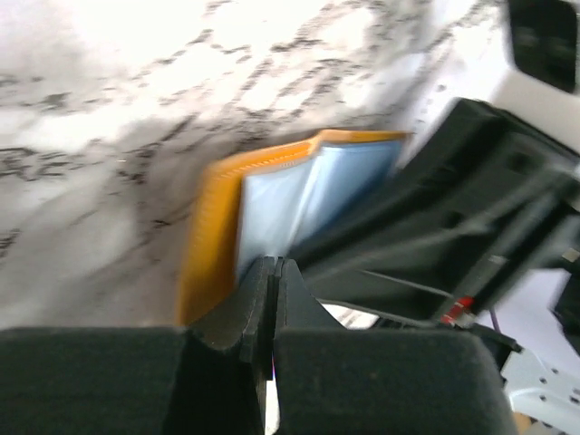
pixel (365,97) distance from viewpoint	17.6 centimeters
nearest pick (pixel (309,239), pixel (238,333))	pixel (238,333)
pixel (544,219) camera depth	15.3 centimeters
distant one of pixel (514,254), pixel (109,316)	pixel (514,254)
